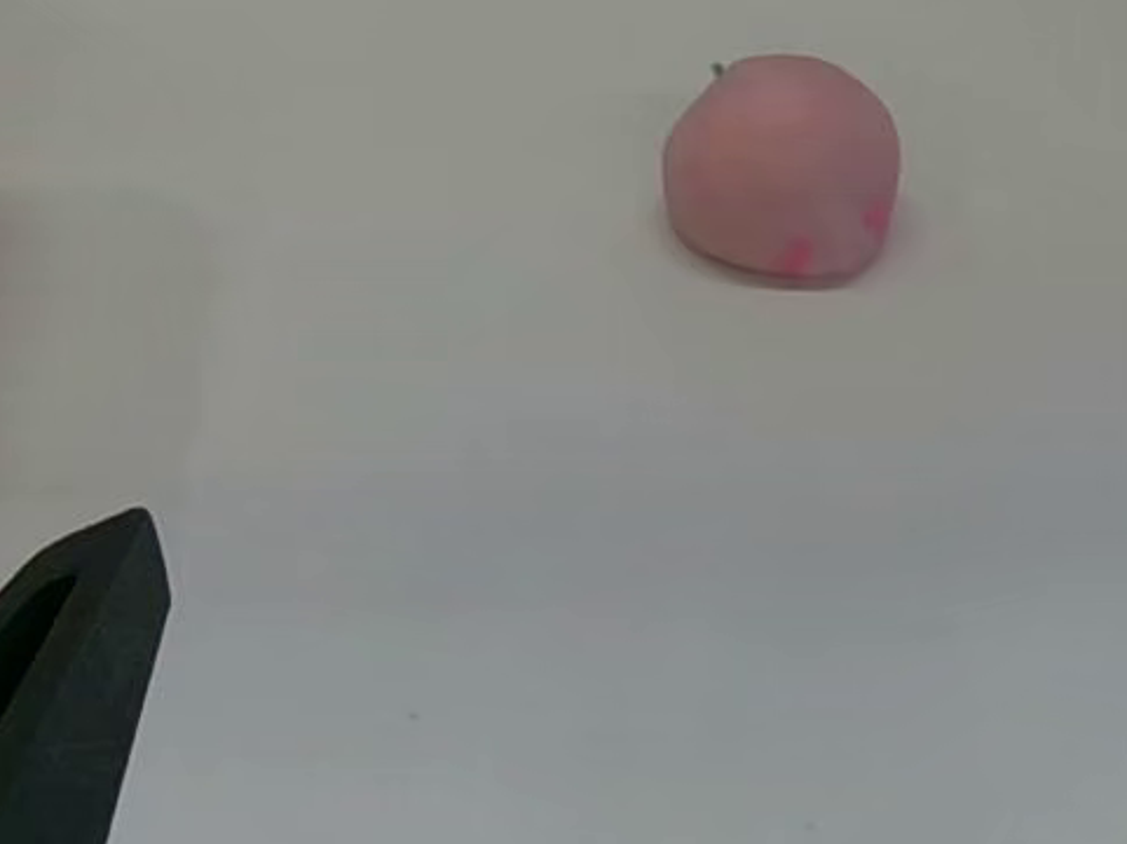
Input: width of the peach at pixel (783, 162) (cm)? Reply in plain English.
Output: Edge to edge, the peach at pixel (783, 162) spans 6.5 cm.
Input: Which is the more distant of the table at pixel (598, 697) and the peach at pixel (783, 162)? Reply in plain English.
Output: Comparing the peach at pixel (783, 162) and the table at pixel (598, 697), the more distant object is the peach.
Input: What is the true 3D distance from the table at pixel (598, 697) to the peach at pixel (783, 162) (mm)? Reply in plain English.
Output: The estimated distance from the peach at pixel (783, 162) to the table at pixel (598, 697) is 164 mm.
